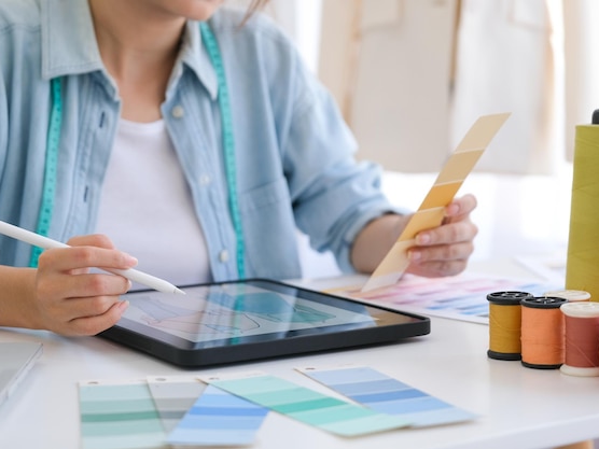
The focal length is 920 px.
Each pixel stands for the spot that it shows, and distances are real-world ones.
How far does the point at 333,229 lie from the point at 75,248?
2.28 ft

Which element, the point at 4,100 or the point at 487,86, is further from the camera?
the point at 487,86

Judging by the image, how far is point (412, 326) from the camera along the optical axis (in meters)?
0.90

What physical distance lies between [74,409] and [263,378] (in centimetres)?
16

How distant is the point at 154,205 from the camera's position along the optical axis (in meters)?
1.33

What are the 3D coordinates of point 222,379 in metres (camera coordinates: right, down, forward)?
(-0.06, 0.13, 0.75)

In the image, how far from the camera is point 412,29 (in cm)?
225

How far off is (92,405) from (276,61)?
879mm

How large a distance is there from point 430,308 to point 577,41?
1134mm

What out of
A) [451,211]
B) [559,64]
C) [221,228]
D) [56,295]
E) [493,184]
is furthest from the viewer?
[493,184]

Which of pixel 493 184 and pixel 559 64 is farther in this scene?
pixel 493 184

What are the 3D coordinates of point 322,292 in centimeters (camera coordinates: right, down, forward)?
(3, 8, 111)

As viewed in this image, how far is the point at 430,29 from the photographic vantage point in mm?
2216

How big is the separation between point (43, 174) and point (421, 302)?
54 centimetres

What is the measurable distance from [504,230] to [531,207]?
94mm

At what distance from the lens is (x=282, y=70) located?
4.80ft

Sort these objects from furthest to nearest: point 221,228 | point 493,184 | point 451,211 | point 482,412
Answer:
point 493,184, point 221,228, point 451,211, point 482,412

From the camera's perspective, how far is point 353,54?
2372 mm

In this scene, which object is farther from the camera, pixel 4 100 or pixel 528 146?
pixel 528 146

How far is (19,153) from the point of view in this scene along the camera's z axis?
4.09 ft

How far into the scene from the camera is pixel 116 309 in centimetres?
84

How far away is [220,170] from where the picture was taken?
140 centimetres

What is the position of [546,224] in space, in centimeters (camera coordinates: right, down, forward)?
(64, 0, 239)
